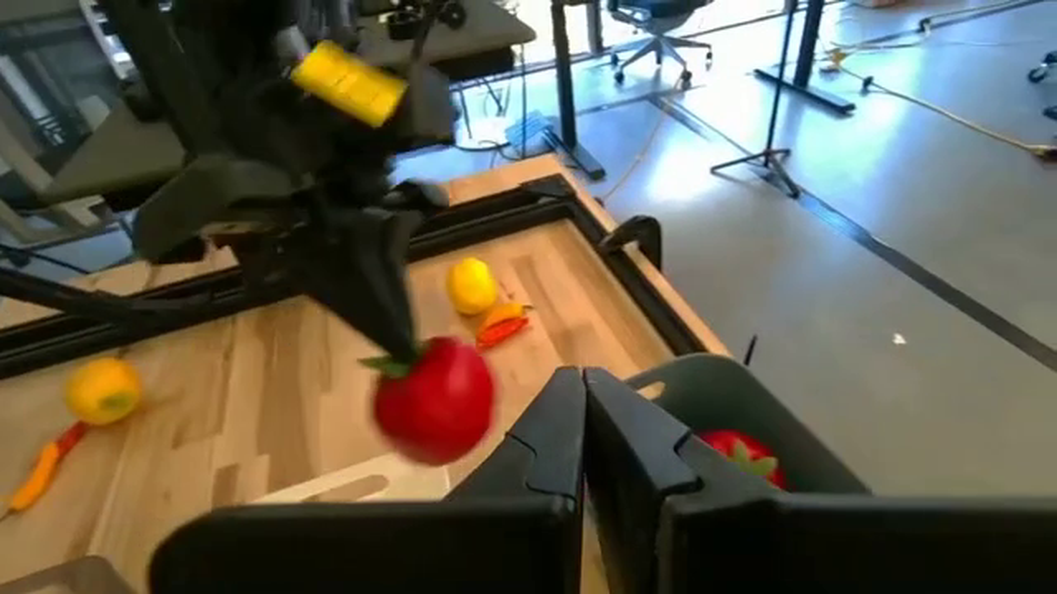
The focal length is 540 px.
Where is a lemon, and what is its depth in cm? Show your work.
Location: (471, 282)
Endpoints: (459, 263), (483, 310)
Apparent span = sqrt((483 - 459)^2 + (310 - 263)^2) = 53 px
Actual span: about 5.5 cm
Depth = focal length * actual span / apparent span = 540 * 5.5 / 53 = 56.0 cm
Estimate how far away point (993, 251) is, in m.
1.876
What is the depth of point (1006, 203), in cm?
207.9
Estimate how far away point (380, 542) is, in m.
0.034
